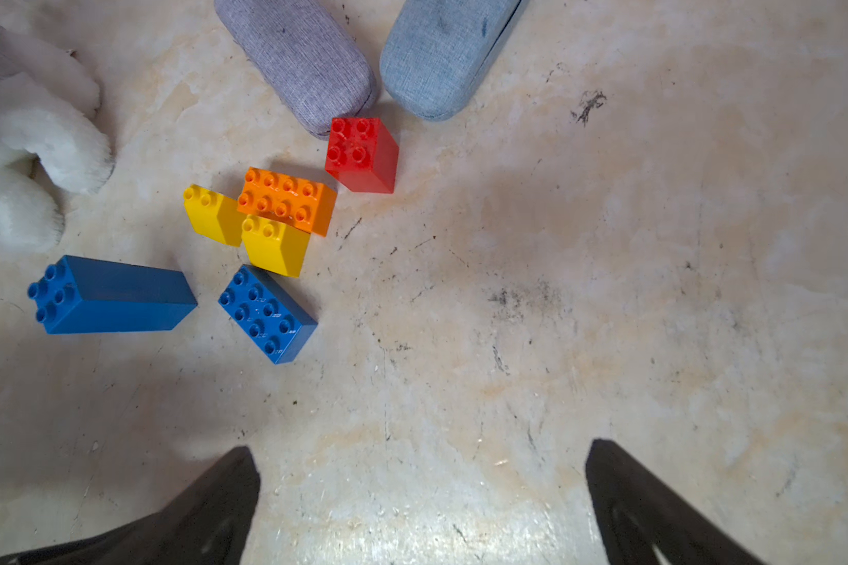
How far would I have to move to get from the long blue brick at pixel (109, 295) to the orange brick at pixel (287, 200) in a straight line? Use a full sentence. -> The orange brick at pixel (287, 200) lies at a distance from the long blue brick at pixel (109, 295) of about 122 millimeters.
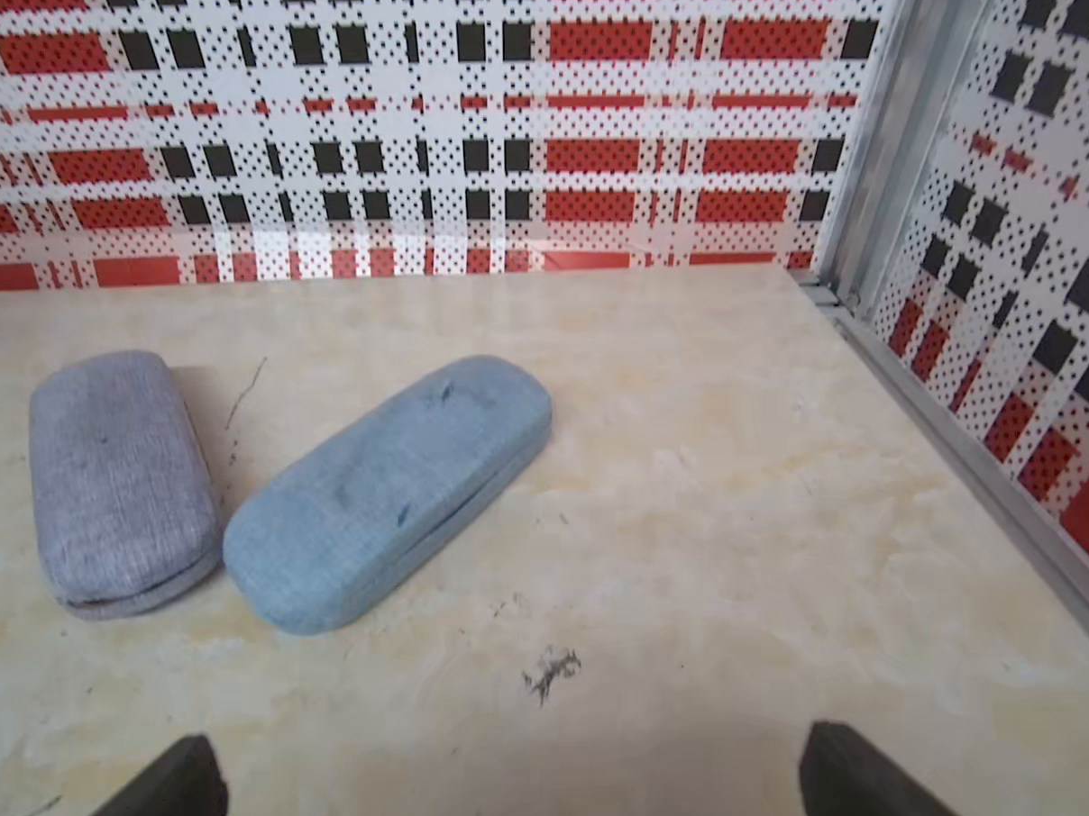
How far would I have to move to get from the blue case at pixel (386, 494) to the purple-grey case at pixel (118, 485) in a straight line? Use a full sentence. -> The purple-grey case at pixel (118, 485) lies at a distance from the blue case at pixel (386, 494) of about 106 millimeters.
